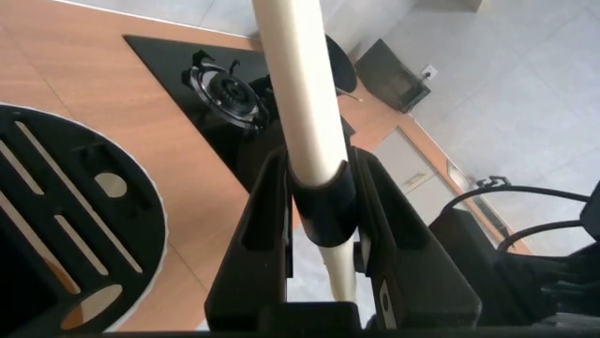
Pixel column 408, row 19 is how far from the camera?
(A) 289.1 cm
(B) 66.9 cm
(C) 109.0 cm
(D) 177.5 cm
D
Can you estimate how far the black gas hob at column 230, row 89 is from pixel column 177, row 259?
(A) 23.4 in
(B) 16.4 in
B
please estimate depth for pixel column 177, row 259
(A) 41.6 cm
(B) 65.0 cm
A
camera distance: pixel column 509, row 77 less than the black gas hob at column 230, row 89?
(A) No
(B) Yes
A
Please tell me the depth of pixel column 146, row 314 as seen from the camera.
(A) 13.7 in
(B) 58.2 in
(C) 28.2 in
A
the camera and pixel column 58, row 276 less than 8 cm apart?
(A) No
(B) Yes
A
